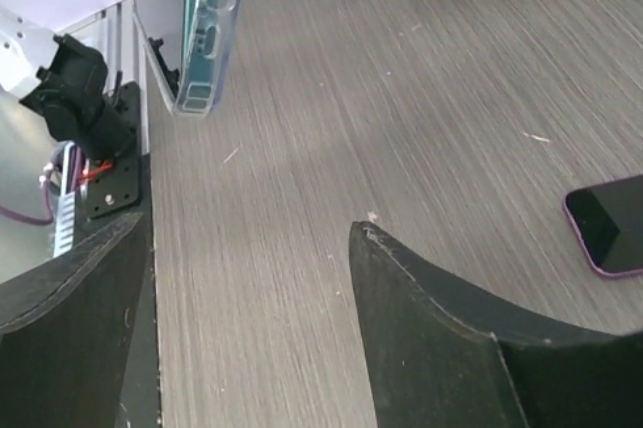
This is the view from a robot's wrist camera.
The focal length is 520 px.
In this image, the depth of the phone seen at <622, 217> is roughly 368 mm.
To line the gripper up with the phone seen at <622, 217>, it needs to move 268 mm right.
